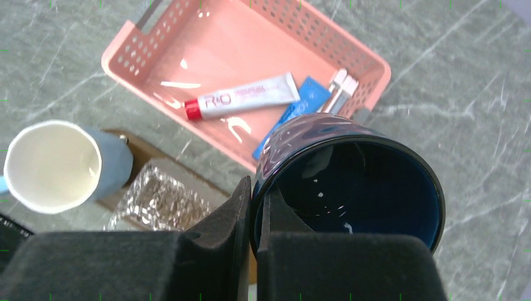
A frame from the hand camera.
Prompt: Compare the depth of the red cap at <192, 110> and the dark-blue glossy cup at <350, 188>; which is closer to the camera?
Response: The dark-blue glossy cup.

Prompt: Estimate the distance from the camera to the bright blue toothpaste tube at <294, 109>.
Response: 15.4 inches.

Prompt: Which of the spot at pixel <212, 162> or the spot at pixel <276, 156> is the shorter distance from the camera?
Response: The spot at pixel <276, 156>.

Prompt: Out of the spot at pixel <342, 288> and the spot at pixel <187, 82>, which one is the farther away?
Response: The spot at pixel <187, 82>.

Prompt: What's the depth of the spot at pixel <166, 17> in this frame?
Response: 13.8 inches.

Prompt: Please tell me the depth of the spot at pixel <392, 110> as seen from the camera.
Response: 17.1 inches.

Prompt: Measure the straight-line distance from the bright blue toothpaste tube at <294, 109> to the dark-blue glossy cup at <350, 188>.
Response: 8.9 inches.

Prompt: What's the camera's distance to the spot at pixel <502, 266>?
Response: 17.9 inches.

